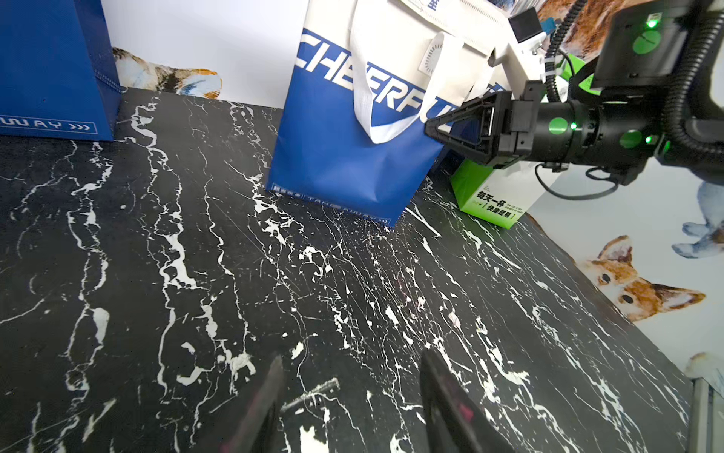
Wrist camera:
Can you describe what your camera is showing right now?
A black robot arm with green lights reaches its gripper toward a blue and white bag with white handles, with other items standing near the back of the table.

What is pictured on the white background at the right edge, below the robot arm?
It is a picture of an orange-brown animal's face with pointed ears.

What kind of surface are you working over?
A black marble-patterned tabletop with white veins.

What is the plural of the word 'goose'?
The plural of 'goose' is 'geese'.

Identify whether the bag @ (345, 157) is left or right of the gripper in the image.
I'm going with left.

